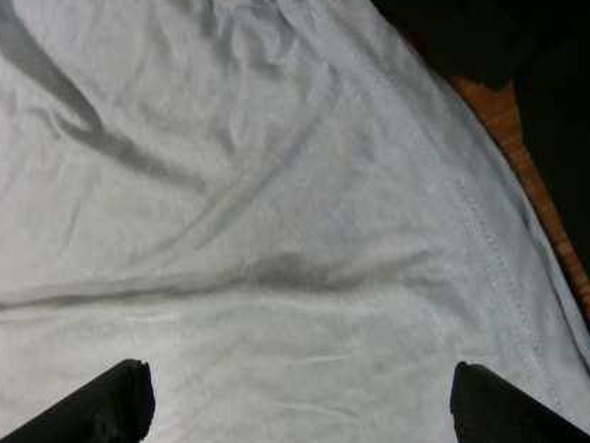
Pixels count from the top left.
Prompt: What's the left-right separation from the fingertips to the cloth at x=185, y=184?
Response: Approximately 2.6 inches to the left.

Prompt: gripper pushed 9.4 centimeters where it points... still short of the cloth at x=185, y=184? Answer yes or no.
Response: Yes.

